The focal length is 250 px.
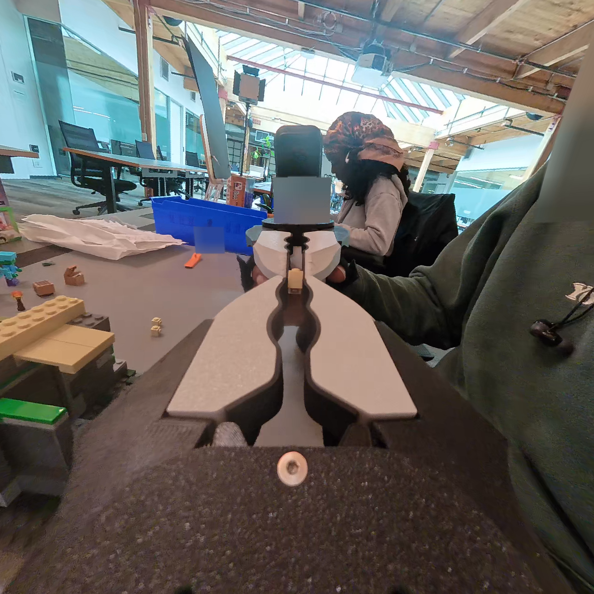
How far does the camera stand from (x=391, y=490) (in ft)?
0.152

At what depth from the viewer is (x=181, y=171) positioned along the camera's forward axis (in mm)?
3702

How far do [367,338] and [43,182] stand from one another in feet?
21.523

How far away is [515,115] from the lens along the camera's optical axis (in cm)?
479.2

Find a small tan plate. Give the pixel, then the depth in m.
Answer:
(294, 282), 0.136 m

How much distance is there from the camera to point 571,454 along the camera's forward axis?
0.160 m

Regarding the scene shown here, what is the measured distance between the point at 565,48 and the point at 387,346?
5836mm

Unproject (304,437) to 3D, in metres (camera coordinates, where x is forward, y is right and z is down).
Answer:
(0.219, 0.006, 0.123)

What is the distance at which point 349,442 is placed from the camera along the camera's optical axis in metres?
0.057

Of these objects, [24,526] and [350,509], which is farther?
[24,526]

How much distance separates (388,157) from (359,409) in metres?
1.077

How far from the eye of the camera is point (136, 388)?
0.068 meters

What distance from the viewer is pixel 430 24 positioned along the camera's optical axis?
3580 mm

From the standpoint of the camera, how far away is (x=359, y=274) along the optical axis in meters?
0.331

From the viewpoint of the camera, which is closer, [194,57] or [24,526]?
[24,526]

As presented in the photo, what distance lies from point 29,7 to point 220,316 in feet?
23.485

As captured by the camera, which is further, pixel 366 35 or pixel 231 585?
pixel 366 35

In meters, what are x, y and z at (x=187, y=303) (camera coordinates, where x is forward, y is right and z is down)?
(0.383, -0.168, 0.011)
